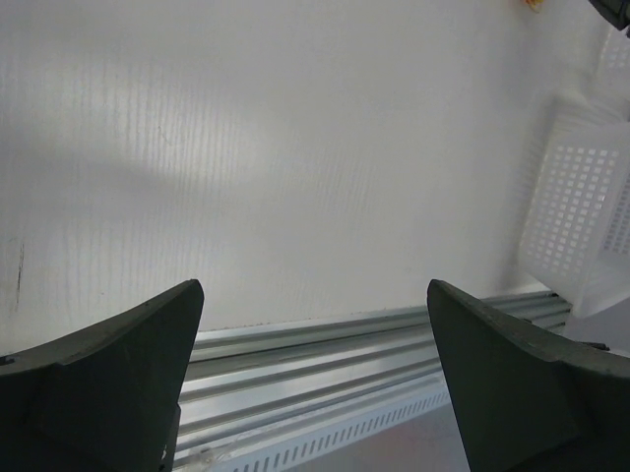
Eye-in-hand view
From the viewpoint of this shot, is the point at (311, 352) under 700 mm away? yes
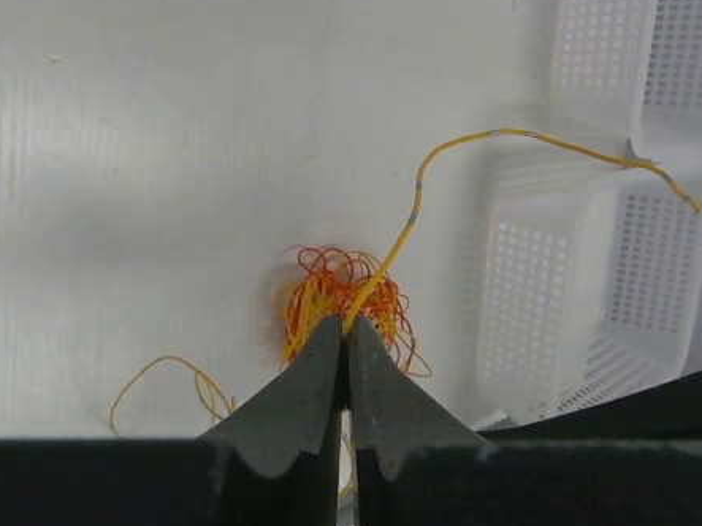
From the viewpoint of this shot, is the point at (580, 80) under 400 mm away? no
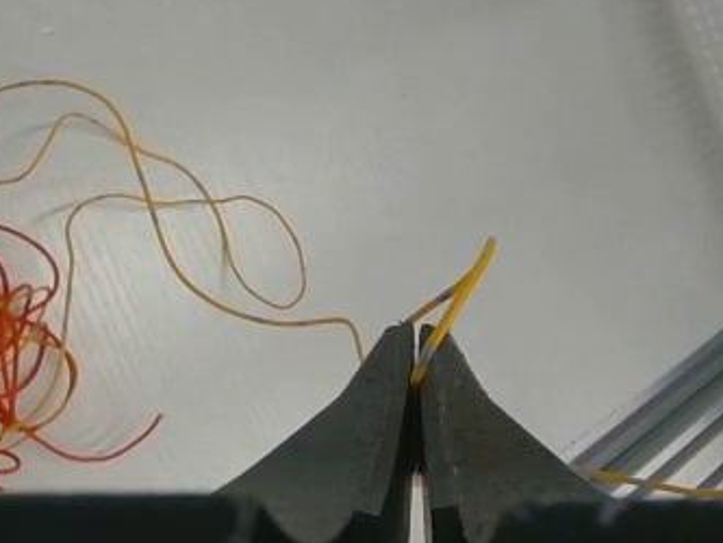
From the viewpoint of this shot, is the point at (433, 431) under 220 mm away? yes
